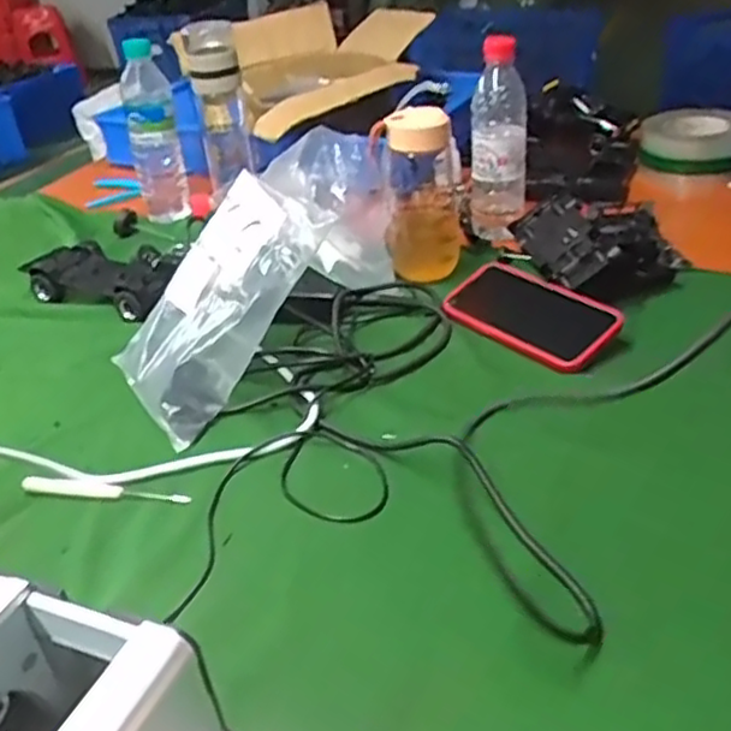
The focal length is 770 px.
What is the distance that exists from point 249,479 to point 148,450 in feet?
0.374

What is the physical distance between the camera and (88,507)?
0.581 metres

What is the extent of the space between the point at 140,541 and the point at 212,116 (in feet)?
2.259

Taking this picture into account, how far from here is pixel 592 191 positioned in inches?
40.30

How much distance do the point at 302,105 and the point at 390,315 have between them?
43.1 cm

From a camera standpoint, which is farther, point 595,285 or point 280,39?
point 280,39

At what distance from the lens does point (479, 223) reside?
941 millimetres

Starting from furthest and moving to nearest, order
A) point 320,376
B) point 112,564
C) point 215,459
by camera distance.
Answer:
point 320,376, point 215,459, point 112,564

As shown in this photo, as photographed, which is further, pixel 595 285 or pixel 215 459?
pixel 595 285

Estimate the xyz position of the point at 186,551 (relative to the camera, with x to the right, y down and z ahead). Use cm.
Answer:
(-12.6, 13.1, 54.4)

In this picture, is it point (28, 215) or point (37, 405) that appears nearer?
point (37, 405)

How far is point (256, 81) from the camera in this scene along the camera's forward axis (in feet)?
4.790

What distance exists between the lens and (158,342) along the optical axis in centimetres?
68.4

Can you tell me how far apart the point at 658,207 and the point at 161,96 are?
715mm

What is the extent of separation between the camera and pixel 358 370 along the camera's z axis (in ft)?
2.297

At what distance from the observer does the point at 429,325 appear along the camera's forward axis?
29.54 inches

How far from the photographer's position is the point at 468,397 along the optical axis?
2.144 ft

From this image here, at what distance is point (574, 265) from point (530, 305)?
6.0cm

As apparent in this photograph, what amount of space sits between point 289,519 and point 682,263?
545 mm

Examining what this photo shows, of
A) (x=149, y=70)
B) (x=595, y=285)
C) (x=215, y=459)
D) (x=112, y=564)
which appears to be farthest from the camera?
(x=149, y=70)

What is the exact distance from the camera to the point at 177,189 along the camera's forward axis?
3.416 ft

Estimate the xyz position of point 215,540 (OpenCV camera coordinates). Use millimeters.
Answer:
(-106, 124, 549)

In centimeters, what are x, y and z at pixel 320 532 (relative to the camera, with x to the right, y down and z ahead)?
(-3.2, 11.7, 54.3)
